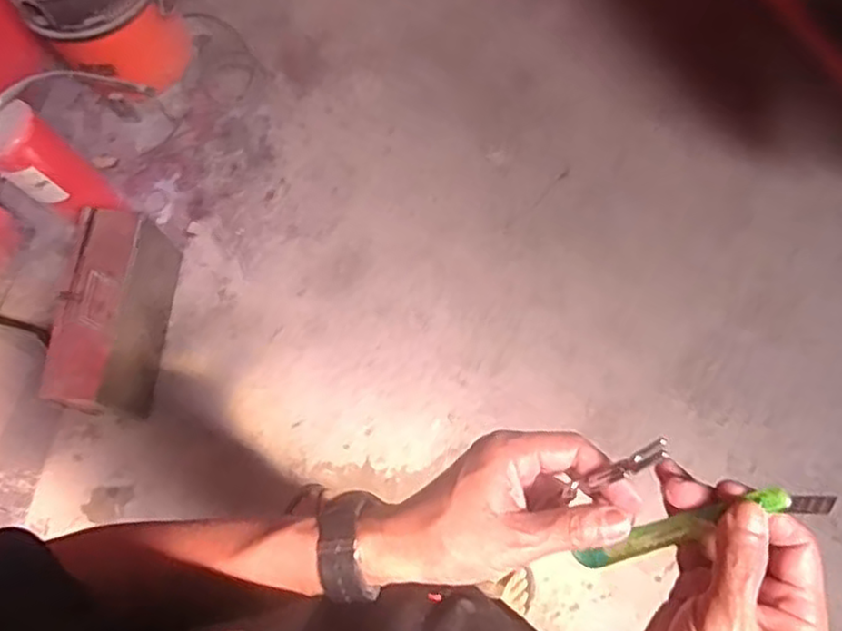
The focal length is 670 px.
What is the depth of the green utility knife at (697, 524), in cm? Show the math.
Opposite edges: (573, 557), (833, 495)
Physical span across the line of sight ≈ 15.0 cm
Span in the image = √((833 − 573)² + (557 − 495)²) = 267 px
Distance from the camera = focal length × physical span / span in the image = 670 × 15.0 / 267 = 37.6 cm
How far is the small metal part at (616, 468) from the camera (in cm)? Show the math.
Opposite edges: (562, 498), (667, 446)
Physical span across the line of sight ≈ 6.6 cm
Span in the image = √((667 − 562)² + (498 − 446)²) = 117 px
Distance from the camera = focal length × physical span / span in the image = 670 × 6.6 / 117 = 37.8 cm
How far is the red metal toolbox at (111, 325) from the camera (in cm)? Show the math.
Opposite edges: (134, 211), (93, 410)
Physical span across the line of sight ≈ 43.2 cm
Span in the image = √((134 − 93)² + (410 − 211)²) = 203 px
Distance from the camera = focal length × physical span / span in the image = 670 × 43.2 / 203 = 142.6 cm
